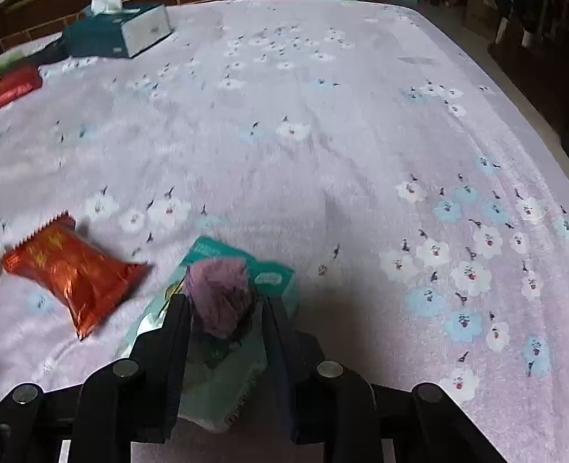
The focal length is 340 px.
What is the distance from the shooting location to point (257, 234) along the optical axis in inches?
7.08

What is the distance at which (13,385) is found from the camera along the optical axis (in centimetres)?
11.7

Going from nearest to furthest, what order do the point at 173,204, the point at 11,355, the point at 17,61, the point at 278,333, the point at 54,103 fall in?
the point at 278,333
the point at 11,355
the point at 173,204
the point at 54,103
the point at 17,61

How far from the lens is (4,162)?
23.0 cm

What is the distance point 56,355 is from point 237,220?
123mm

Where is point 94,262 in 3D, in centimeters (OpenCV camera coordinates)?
(-8.8, 1.6, 13.9)

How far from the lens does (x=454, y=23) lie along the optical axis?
8.833 feet

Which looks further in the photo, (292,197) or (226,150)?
(226,150)

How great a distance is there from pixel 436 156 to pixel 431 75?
142 millimetres

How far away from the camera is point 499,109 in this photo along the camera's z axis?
0.266 meters

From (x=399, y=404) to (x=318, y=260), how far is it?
0.325ft

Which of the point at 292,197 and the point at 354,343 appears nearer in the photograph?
the point at 354,343

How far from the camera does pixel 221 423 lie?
0.109 meters

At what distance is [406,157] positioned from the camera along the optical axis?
22.0 centimetres

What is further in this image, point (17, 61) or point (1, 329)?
point (17, 61)

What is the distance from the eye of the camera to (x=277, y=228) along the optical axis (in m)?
0.183

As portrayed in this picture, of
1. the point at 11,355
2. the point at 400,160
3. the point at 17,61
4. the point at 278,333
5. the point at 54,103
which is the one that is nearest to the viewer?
the point at 278,333

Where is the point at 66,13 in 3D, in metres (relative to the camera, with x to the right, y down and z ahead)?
(-0.660, -0.704, 0.732)

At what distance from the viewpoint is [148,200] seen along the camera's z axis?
0.644 feet

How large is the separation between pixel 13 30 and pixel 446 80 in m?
1.327

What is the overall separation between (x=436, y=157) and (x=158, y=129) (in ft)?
0.699

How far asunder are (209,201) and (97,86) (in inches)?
9.52

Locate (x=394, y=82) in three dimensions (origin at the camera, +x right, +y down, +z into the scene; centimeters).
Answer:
(11.1, -13.9, 28.8)
